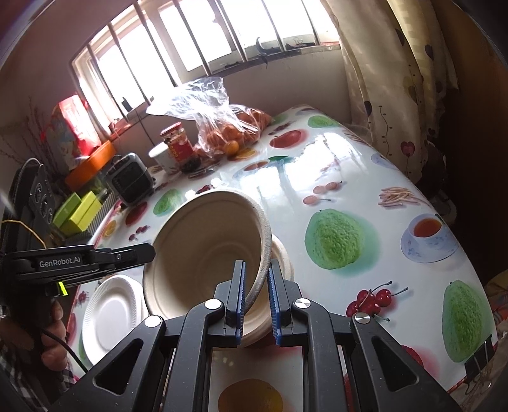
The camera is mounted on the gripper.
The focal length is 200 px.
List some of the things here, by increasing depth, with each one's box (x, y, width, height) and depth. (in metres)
- white paper plate: [82, 275, 66, 90]; 0.237 m
- glass jar: [160, 122, 41, 51]; 0.441 m
- orange fruit: [221, 124, 20, 18]; 0.463 m
- clear plastic bag: [147, 77, 124, 78]; 0.467 m
- black small appliance: [106, 153, 48, 53]; 0.469 m
- orange fruit: [223, 140, 17, 17]; 0.469 m
- white cup: [148, 142, 31, 33]; 0.496 m

